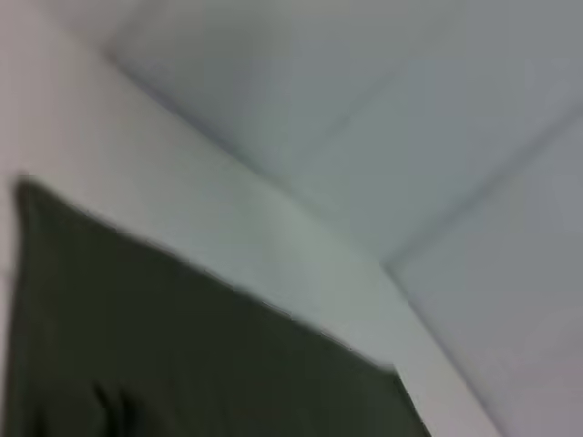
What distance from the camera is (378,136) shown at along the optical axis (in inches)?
39.68

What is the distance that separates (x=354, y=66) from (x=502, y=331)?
0.552 metres

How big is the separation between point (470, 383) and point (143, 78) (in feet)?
2.529

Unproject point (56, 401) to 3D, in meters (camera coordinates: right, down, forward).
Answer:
(-0.111, 0.088, 0.273)

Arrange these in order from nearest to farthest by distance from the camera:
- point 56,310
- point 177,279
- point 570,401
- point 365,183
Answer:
point 56,310 < point 177,279 < point 570,401 < point 365,183

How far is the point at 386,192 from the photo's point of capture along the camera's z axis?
1.088 m

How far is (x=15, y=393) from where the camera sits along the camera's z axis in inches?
10.19

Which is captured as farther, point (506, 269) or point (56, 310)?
point (506, 269)

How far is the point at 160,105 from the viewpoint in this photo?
0.861 meters

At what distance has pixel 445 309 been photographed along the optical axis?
1.129 meters

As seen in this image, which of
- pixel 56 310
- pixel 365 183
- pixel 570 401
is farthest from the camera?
pixel 365 183

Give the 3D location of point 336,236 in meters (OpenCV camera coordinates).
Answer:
(0.104, 0.028, 1.117)

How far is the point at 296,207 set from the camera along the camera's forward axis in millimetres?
1049

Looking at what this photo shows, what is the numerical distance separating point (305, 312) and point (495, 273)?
1.960 feet

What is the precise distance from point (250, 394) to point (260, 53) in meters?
0.592

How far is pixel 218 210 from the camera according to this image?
684 millimetres

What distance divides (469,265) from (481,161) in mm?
213

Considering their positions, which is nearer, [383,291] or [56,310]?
[56,310]

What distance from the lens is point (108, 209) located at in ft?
1.540

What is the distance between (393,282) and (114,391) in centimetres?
98.3

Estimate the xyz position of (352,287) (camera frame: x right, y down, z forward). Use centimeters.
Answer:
(11.2, 10.7, 91.2)

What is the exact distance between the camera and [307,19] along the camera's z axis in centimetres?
84.9

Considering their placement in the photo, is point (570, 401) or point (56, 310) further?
point (570, 401)
